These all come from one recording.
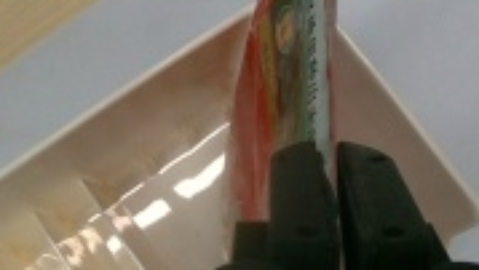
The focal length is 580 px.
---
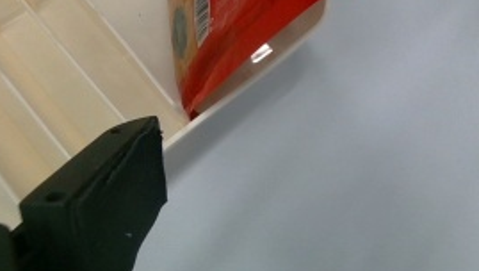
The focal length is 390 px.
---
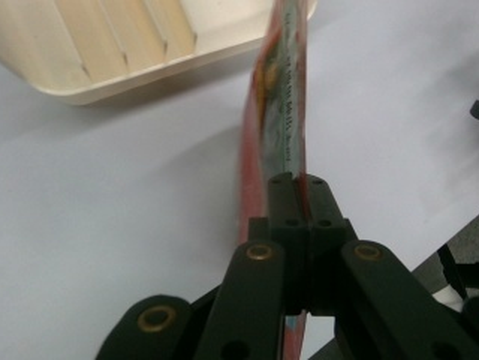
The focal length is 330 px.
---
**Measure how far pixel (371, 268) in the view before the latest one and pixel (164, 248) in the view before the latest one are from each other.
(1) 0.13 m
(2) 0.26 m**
(1)

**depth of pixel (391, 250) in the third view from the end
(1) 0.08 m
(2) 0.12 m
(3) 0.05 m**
(1)

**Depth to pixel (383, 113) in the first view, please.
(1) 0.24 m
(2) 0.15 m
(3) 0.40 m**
(1)

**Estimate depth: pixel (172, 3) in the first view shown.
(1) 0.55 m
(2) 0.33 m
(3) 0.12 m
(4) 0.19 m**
(2)

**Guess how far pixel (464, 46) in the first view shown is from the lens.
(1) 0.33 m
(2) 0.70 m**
(1)

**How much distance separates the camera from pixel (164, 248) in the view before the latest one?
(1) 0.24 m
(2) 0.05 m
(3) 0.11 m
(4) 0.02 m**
(1)

